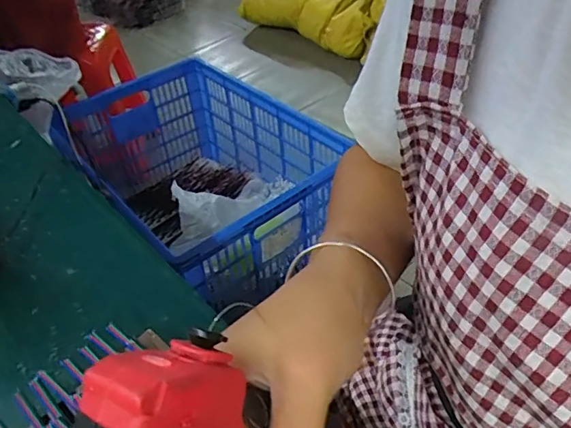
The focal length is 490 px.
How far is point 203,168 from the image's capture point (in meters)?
1.519

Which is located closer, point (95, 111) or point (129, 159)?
point (95, 111)

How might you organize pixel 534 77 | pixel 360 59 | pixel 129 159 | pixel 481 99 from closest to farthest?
1. pixel 534 77
2. pixel 481 99
3. pixel 129 159
4. pixel 360 59

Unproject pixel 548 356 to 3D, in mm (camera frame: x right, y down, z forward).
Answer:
(108, 58, 202)

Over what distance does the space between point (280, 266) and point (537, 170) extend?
888 mm

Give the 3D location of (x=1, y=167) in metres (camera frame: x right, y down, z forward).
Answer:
(-0.316, -0.051, 0.547)

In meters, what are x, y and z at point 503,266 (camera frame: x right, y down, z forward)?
(0.092, 0.022, 0.207)

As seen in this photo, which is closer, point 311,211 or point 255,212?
point 255,212

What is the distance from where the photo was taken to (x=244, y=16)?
221.4cm

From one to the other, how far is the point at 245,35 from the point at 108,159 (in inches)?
43.62

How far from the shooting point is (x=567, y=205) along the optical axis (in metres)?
0.191

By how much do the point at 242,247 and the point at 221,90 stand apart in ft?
1.812

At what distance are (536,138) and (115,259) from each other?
35.3 cm

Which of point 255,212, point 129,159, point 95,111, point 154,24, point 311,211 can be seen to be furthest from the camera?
point 154,24

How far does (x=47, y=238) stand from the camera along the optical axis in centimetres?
46.8

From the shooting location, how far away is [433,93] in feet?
0.755

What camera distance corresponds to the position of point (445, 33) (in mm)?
222

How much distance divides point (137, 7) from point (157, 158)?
1.199 m

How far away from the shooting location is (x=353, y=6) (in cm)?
203.5

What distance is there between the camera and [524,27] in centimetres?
20.0

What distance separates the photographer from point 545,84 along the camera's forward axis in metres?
0.192

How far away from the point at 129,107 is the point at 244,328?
1252mm

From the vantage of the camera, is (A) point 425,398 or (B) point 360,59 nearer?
(A) point 425,398
